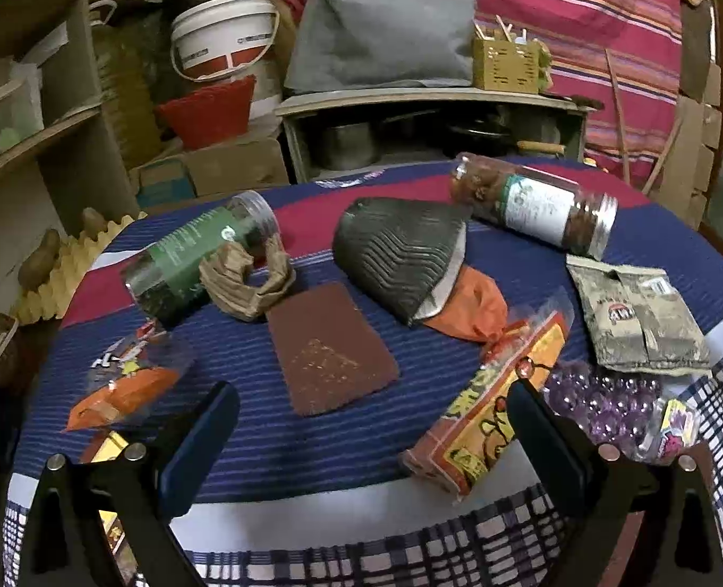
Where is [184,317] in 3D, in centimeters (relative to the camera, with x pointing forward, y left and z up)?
(22.8, 13.7, -1.8)

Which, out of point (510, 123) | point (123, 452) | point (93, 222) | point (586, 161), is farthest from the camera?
point (586, 161)

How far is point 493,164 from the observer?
25.3 centimetres

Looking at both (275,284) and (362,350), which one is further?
(275,284)

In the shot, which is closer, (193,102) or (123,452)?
(123,452)

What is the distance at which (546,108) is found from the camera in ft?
2.15

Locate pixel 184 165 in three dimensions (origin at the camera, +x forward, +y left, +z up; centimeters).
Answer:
(54.9, 35.4, 25.2)

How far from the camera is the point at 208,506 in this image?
12.3 centimetres

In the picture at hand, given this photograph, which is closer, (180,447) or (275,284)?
(180,447)

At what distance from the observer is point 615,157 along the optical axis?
102.8cm

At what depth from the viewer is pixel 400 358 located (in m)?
0.18

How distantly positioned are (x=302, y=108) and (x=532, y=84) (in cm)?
55.1

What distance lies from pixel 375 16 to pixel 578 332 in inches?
29.96

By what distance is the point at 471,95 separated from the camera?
0.59 metres

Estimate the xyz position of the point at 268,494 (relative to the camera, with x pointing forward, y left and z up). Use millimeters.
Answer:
(129, 44, -94)

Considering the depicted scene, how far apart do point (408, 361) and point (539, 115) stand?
0.83m

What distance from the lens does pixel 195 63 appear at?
2.015ft

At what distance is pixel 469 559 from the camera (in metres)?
0.10

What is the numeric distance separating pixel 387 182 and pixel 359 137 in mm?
491

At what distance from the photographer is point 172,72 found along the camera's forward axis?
65.7 cm

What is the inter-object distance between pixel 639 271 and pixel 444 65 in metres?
0.67

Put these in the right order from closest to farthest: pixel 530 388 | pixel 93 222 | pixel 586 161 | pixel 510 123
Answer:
pixel 530 388 < pixel 93 222 < pixel 510 123 < pixel 586 161

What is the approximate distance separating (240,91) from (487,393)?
2.306ft
